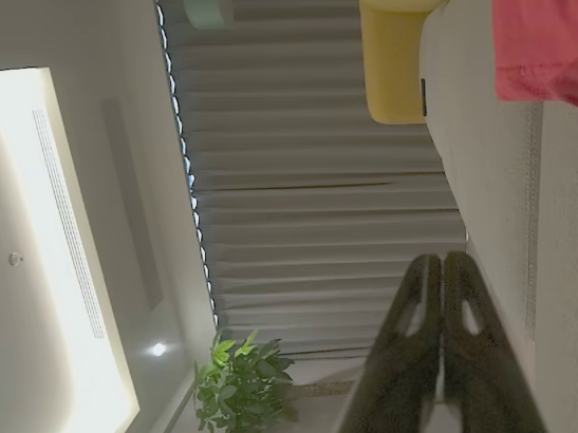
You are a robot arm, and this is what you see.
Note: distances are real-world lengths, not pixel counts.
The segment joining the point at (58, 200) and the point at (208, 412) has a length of 1.6 meters.
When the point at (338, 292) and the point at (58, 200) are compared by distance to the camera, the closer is the point at (58, 200).
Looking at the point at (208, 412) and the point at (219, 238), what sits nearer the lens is the point at (208, 412).
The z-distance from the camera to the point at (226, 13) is 3.4 meters.
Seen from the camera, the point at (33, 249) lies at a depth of 3.1 meters.
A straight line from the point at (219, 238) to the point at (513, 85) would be 4.1 meters long.
